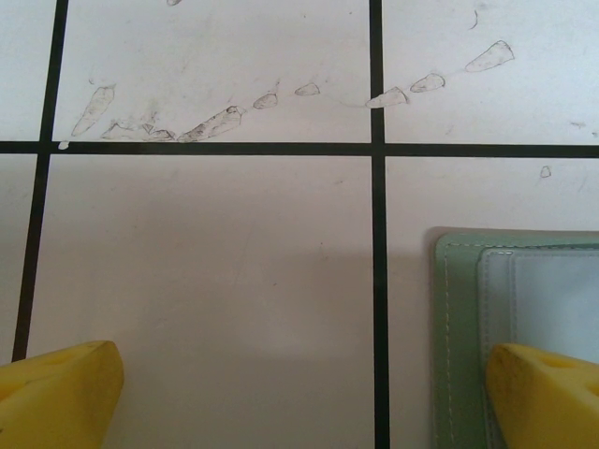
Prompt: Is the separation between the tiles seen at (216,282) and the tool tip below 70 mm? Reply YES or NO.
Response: YES

